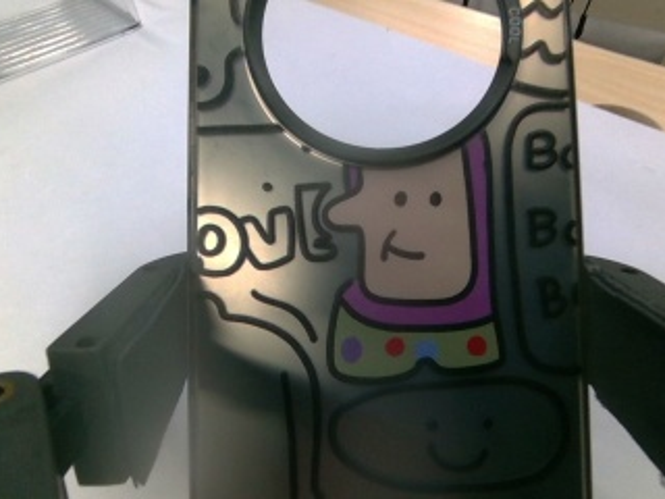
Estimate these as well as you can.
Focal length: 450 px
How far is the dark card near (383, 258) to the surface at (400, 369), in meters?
The distance is about 0.020 m.
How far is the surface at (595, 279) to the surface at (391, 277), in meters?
The distance is about 0.037 m.
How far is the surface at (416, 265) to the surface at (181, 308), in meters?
The distance is about 0.044 m.
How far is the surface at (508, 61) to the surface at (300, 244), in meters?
The distance is about 0.051 m.
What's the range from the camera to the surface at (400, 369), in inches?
Maybe 3.2 in.
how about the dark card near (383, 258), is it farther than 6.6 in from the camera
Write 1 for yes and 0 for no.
0
